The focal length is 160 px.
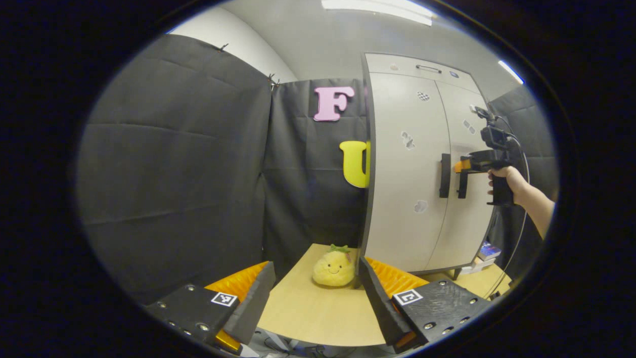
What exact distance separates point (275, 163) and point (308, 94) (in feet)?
2.018

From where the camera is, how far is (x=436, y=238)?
17.32 inches

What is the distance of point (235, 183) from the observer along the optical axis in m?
0.804

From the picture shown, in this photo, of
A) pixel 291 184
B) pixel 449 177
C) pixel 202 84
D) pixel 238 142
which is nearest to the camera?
pixel 449 177

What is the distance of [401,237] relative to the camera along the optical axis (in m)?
0.476

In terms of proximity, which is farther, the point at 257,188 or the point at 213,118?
the point at 257,188

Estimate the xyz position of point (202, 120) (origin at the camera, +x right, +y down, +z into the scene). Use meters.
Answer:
(-0.545, -0.320, 0.574)

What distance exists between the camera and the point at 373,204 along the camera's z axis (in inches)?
19.36

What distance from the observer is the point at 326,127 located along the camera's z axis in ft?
3.328

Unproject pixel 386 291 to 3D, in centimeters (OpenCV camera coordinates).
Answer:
(5.0, 9.2, 8.2)

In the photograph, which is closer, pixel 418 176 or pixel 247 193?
pixel 418 176

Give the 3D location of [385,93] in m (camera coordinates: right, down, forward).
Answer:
(0.232, -0.330, 0.446)

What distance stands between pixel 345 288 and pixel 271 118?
1.244 m

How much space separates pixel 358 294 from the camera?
0.514m

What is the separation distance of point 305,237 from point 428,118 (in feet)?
3.559

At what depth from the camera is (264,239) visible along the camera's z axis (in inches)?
41.98

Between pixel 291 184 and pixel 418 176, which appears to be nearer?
pixel 418 176

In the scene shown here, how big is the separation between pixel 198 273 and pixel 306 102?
1349 mm

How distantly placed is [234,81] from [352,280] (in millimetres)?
1398

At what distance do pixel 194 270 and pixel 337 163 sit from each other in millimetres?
1074

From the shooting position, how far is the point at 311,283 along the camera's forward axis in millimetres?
593

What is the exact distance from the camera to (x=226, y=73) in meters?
0.642

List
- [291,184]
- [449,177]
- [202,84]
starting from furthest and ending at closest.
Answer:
[291,184]
[202,84]
[449,177]
